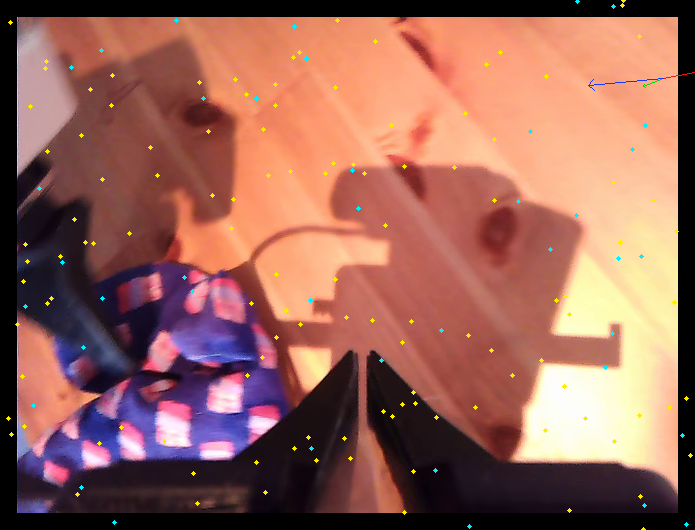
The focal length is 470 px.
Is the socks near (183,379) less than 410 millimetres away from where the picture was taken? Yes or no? Yes.
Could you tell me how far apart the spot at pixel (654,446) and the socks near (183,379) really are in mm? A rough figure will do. 221 millimetres.
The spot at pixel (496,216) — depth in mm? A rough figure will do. 239 millimetres.
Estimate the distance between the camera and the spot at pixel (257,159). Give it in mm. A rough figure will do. 274 millimetres.
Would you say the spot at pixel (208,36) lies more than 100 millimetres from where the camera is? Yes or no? Yes.
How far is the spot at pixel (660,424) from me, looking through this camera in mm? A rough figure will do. 211 millimetres.
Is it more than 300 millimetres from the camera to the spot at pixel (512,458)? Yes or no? No.
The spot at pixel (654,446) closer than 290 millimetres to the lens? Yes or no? Yes.
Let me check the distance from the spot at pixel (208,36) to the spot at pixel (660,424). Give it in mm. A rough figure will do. 324 millimetres.
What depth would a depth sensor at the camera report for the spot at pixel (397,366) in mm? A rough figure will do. 240 millimetres.
